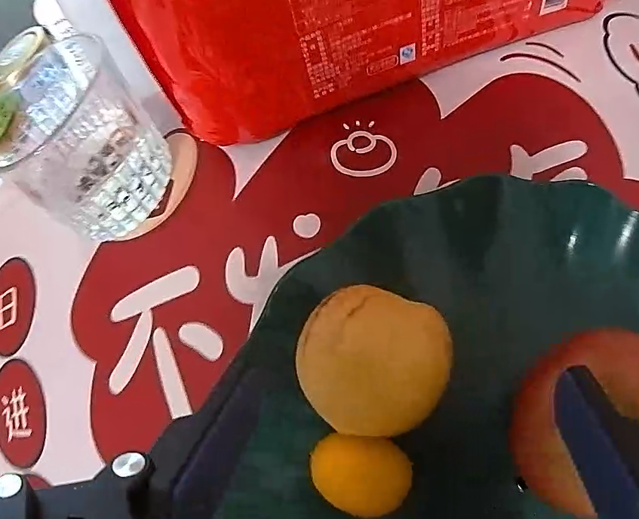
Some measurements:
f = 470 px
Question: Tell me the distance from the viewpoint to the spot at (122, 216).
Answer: 236 millimeters.

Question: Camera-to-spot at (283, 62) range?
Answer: 192 millimeters.

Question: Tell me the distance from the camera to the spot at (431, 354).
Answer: 140 millimeters.

